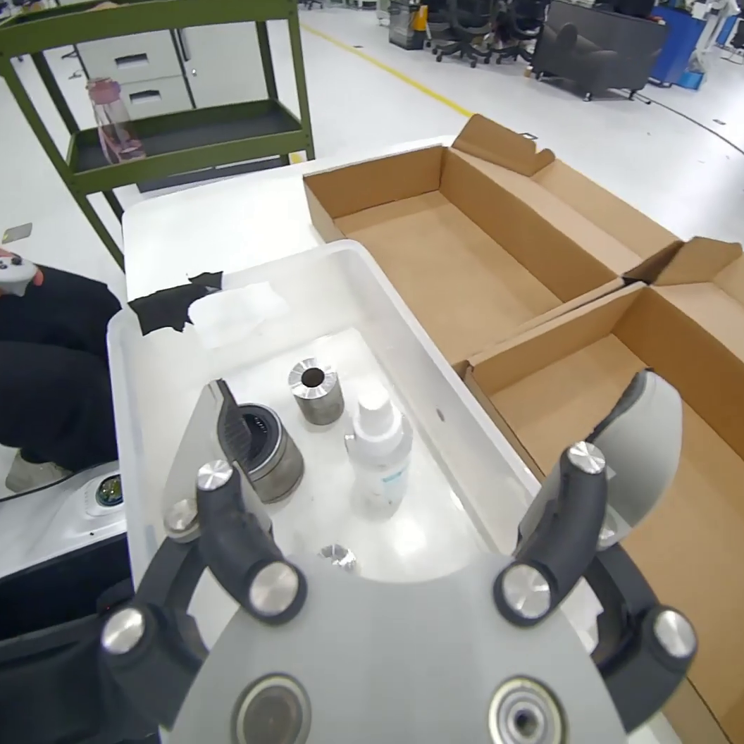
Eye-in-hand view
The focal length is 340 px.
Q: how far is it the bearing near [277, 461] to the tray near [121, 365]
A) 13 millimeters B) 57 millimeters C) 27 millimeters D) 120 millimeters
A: D
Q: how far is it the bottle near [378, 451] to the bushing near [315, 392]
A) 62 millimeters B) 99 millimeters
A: B
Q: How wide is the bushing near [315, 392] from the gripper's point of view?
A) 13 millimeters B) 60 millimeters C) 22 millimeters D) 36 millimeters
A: D
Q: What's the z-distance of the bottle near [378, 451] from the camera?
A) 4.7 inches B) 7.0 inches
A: B
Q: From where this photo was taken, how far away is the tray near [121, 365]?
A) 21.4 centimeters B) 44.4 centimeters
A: A
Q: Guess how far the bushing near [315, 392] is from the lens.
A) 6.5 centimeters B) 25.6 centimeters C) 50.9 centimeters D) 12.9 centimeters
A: B
